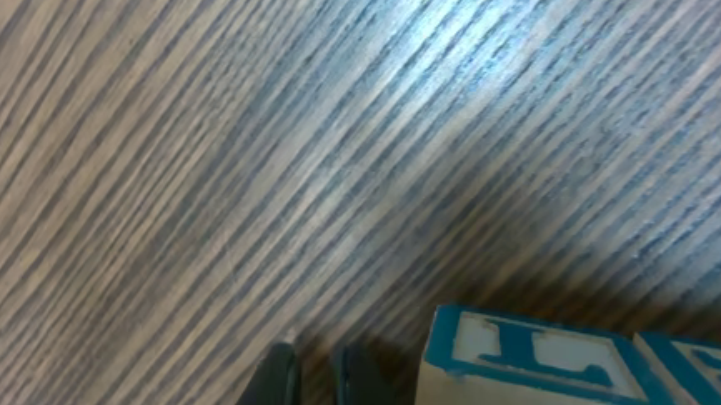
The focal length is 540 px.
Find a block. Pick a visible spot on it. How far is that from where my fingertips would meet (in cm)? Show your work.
Where the fingertips would meet: pixel (309, 371), depth ≈ 9.5 cm
Block: pixel (543, 400), depth ≈ 6.4 cm
Ahead = object depth - fingertip depth = 6.4 - 9.5 = -3.1 cm
Right of the fingertips ≈ 2.8 cm
Down from the fingertips ≈ -0.8 cm
Total distance = √(ahead² + right² + down²) = √((-3.1)² + 2.8² + (-0.8)²) = 4.3 cm
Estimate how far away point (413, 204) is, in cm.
9.5
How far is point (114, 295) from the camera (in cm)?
11.6
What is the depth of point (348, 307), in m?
0.100
